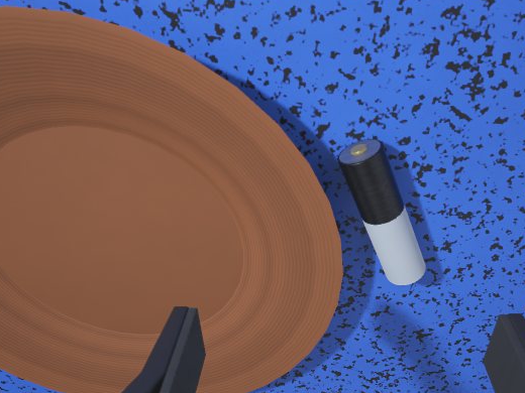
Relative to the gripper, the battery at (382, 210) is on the right.
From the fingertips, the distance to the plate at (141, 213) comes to 11 centimeters.
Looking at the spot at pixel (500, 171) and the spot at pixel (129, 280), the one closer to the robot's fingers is the spot at pixel (500, 171).
